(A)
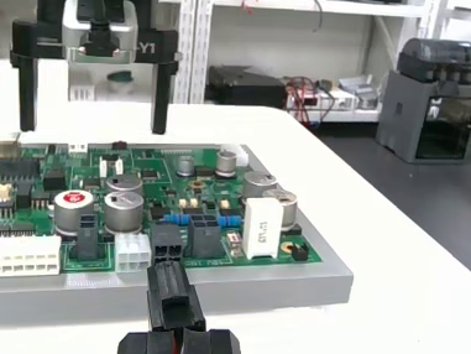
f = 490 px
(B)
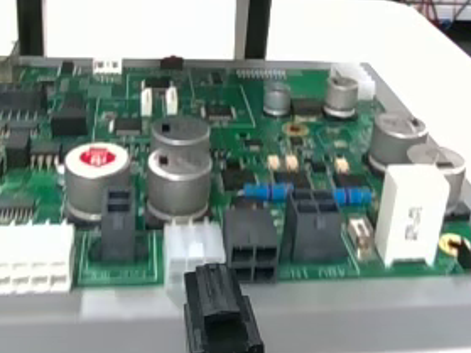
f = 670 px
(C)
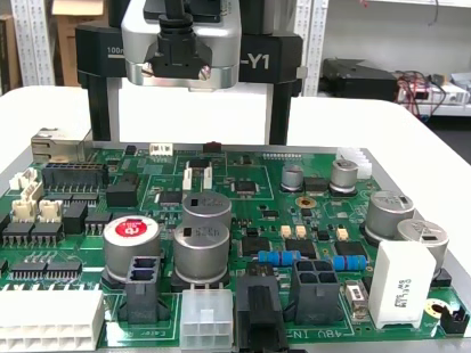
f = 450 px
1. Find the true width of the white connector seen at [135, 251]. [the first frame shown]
around 1.4 cm
